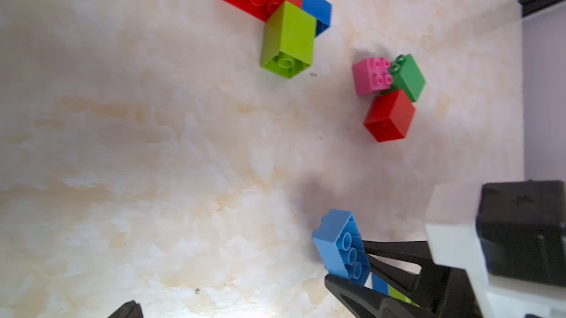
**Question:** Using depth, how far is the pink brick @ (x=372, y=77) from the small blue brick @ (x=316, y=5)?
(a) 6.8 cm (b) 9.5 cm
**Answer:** (b)

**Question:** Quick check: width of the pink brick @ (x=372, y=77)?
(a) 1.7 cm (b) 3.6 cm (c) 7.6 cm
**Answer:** (b)

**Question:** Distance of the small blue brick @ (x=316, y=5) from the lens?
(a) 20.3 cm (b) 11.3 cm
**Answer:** (a)

